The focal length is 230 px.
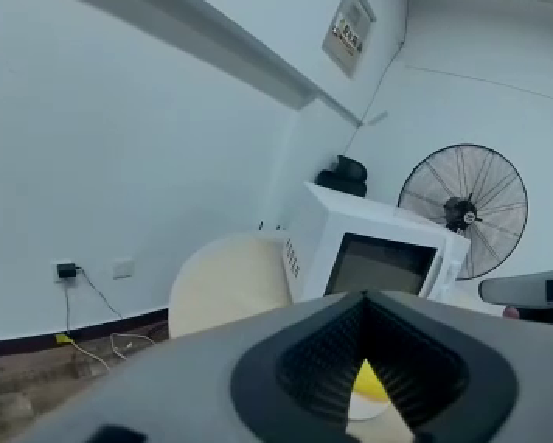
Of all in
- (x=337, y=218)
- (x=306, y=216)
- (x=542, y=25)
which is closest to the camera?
(x=337, y=218)

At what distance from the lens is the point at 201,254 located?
0.682m

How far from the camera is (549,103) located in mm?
779

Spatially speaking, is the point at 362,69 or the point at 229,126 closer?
the point at 229,126

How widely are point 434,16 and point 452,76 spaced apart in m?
0.717

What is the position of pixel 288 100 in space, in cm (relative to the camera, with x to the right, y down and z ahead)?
(3.9, -73.4, 133.0)

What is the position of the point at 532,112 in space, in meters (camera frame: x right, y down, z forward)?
(1.770, -0.734, 0.886)

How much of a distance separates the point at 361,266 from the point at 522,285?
36.0cm

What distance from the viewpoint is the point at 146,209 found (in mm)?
1061

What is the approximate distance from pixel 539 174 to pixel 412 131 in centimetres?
104.0

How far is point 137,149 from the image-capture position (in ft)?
3.031

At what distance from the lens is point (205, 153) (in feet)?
3.751

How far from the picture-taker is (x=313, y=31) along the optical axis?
3.264 feet

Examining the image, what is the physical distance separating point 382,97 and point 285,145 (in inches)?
40.22

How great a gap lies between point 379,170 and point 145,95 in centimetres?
162.9

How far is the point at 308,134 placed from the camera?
1.448m

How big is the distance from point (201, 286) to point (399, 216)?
520 millimetres

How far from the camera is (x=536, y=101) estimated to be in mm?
846

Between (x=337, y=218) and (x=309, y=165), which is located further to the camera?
(x=309, y=165)

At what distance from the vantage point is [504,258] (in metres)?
0.881

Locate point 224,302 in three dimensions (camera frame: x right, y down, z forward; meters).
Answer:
(-0.114, 0.171, 0.520)

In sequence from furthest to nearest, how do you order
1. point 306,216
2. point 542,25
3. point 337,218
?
point 542,25, point 306,216, point 337,218

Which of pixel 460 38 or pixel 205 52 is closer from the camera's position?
pixel 205 52
